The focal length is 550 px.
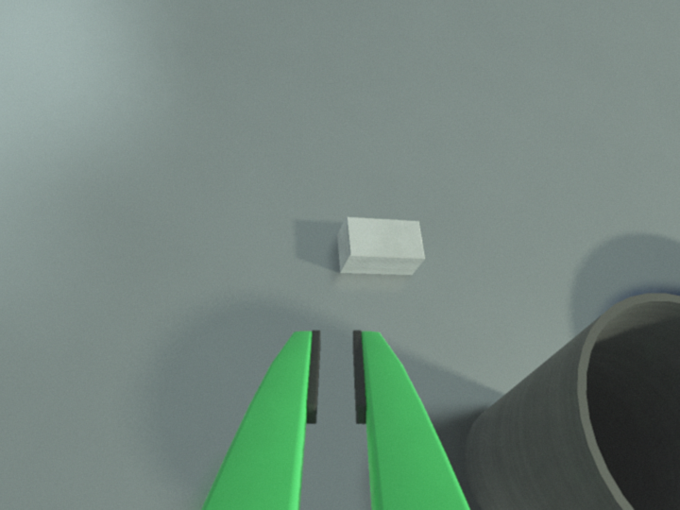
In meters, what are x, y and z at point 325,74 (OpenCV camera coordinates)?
(-0.010, -0.119, 0.364)

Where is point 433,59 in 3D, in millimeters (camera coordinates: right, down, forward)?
(67, -140, 396)

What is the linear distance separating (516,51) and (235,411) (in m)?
0.34

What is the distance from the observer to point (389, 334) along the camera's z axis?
289mm

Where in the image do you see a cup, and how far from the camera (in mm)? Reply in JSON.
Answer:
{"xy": [554, 431], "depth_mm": 183}

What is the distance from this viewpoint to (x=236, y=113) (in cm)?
33.1

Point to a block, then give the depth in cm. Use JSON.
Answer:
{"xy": [380, 246], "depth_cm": 28.7}

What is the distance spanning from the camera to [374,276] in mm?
303

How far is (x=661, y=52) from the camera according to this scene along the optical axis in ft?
1.53

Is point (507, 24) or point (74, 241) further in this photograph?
point (507, 24)

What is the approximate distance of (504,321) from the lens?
0.31m

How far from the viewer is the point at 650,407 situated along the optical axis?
0.24 meters

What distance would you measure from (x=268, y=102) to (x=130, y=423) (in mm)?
201

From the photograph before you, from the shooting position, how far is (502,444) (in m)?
0.22

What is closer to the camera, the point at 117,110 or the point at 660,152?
the point at 117,110

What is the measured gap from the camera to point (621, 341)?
0.730 ft

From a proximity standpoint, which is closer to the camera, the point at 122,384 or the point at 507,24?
the point at 122,384

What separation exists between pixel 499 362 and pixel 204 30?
10.71 inches

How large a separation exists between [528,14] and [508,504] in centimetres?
37.8
